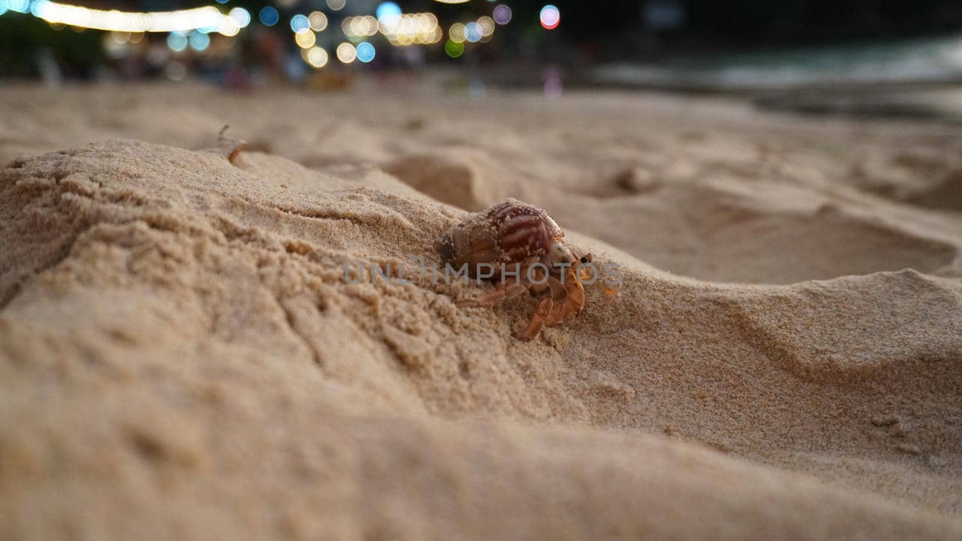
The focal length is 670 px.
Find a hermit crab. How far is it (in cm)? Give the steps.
Position in the image: (517, 261)
Opposite edges: (458, 224), (583, 302)
Span in the image = √((583 - 458)² + (302 - 224)²) = 147 px
Actual span ≈ 2.8 cm
Distance = focal length × actual span / span in the image = 670 × 2.8 / 147 = 12.8 cm
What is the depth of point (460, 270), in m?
0.13
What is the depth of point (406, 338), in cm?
10.9
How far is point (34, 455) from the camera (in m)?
0.07
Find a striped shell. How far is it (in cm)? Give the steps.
Position in the image: (499, 236)
Opposite edges: (438, 250), (556, 223)
Span in the image = √((556 - 438)² + (250 - 223)²) = 121 px
Actual span ≈ 2.3 cm
Distance = focal length × actual span / span in the image = 670 × 2.3 / 121 = 12.7 cm
